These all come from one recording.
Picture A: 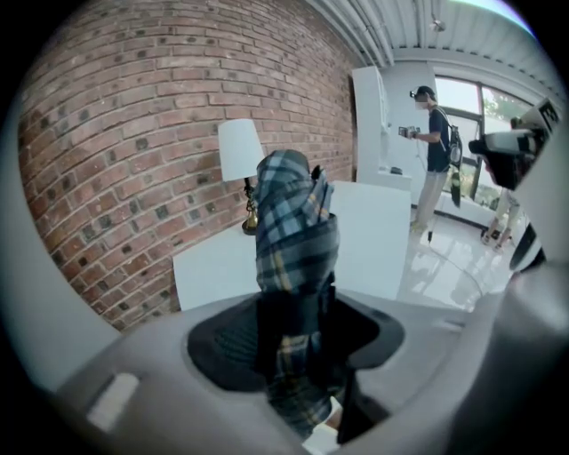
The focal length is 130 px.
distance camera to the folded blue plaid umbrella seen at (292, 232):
3.1 inches
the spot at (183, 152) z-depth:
13.5 inches
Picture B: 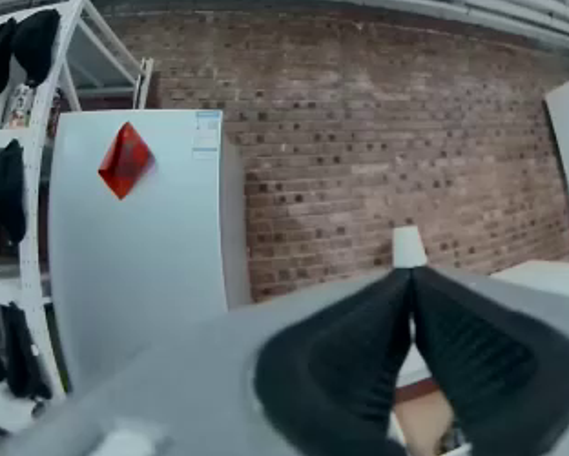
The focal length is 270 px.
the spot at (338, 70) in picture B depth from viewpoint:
51.8 inches
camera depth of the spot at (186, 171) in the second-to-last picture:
14.6 inches
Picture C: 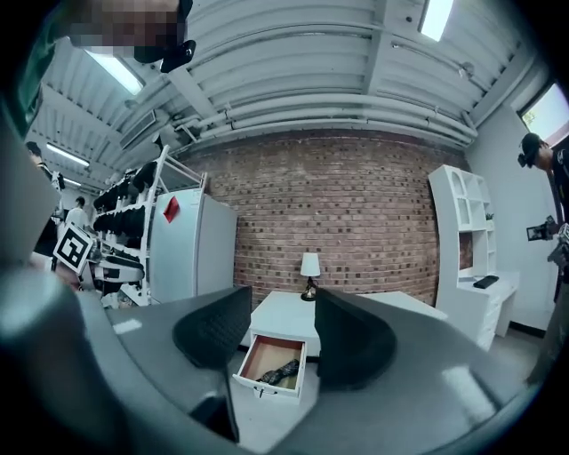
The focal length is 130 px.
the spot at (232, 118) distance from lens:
49.3 inches
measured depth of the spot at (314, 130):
53.7 inches
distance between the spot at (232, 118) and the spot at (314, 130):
37.7 inches
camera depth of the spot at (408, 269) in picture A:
39.5 inches
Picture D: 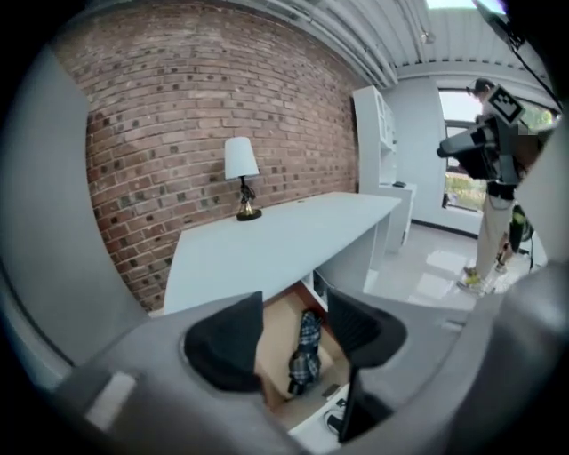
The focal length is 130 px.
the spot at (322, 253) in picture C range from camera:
45.4 inches
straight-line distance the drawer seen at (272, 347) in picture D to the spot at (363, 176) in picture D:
64.4 inches
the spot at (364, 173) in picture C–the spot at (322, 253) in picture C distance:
35.2 inches
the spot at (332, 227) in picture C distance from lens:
46.2 inches
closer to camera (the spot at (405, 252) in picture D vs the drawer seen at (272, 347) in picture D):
the drawer seen at (272, 347) in picture D
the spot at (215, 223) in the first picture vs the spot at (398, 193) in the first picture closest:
the spot at (215, 223) in the first picture
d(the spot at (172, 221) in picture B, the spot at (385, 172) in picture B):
39.8 inches
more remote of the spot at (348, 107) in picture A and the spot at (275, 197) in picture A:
the spot at (348, 107) in picture A
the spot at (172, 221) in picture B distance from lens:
30.3 inches
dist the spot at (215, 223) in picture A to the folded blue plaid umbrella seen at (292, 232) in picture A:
20.5 inches
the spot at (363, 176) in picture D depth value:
53.4 inches
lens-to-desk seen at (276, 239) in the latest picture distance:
16.4 inches
